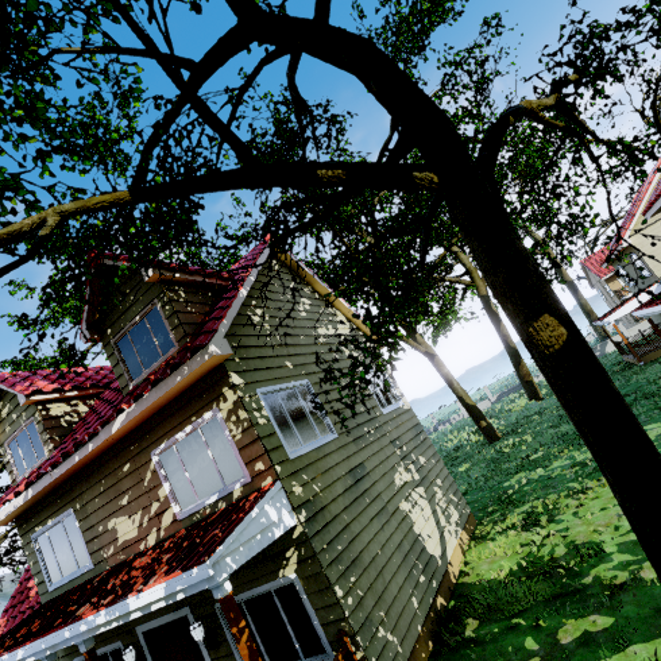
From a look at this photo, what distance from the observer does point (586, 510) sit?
1021cm

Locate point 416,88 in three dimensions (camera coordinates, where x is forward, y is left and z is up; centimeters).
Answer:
(406, -74, 214)

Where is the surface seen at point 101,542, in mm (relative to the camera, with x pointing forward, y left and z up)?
(8681, 4936, -4589)

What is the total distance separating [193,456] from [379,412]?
219 inches

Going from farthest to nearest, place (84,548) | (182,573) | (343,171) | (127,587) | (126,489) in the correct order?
(84,548)
(126,489)
(127,587)
(182,573)
(343,171)

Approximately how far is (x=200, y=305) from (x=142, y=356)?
1519mm

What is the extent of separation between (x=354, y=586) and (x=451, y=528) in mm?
5308

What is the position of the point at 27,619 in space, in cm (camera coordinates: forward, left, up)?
(868, 670, -640)

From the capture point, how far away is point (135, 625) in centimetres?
822

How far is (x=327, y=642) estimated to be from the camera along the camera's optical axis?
21.0 feet

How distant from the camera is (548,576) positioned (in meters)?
8.15

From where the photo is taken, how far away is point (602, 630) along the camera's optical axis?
6.09 metres

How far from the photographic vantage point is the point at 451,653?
7184 mm

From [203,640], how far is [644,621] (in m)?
6.79

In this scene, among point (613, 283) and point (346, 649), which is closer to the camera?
point (346, 649)

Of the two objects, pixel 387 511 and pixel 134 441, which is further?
pixel 387 511

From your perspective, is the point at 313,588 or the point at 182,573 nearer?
the point at 182,573

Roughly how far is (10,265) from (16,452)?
8.52m

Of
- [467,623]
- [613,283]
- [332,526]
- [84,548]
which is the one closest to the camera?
[332,526]

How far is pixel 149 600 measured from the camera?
527 centimetres

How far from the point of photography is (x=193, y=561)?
505cm

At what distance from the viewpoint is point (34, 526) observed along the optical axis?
9783 mm

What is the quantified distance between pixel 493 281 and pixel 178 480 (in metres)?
6.80
